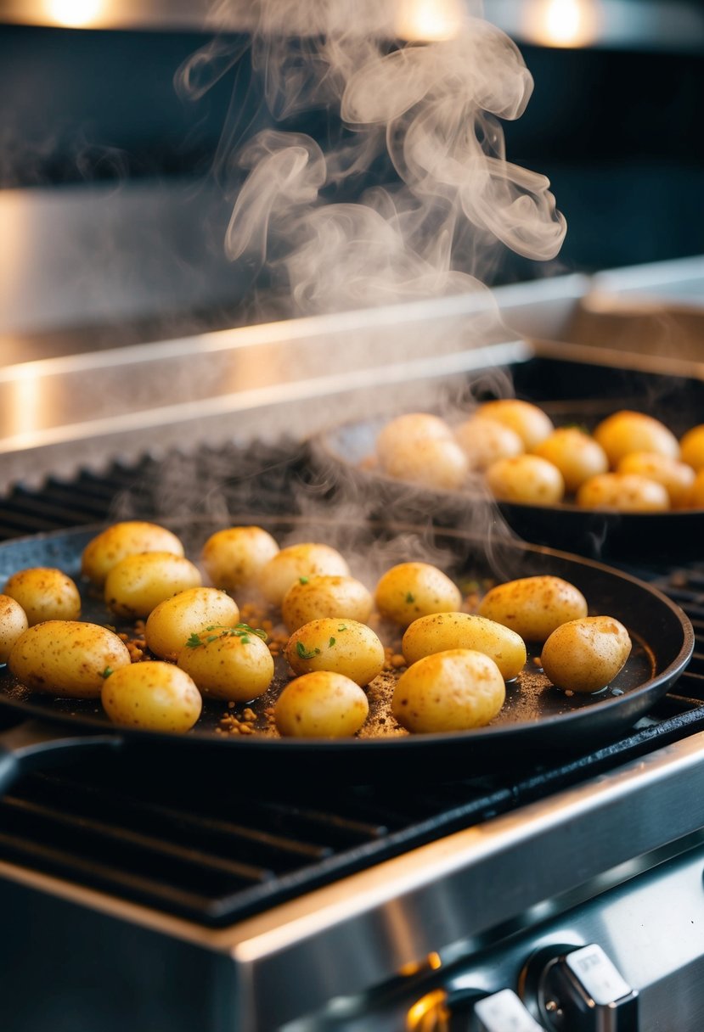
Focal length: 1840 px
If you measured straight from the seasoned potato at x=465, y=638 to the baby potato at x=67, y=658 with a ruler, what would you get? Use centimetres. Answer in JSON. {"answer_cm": 17.8}
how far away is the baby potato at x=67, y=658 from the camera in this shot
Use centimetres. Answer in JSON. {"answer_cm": 79.1}
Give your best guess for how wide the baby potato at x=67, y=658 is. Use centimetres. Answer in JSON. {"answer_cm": 3.4}
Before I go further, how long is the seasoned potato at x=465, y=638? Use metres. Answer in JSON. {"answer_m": 0.054}
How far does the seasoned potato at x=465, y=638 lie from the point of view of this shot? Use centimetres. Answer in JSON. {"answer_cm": 82.8}
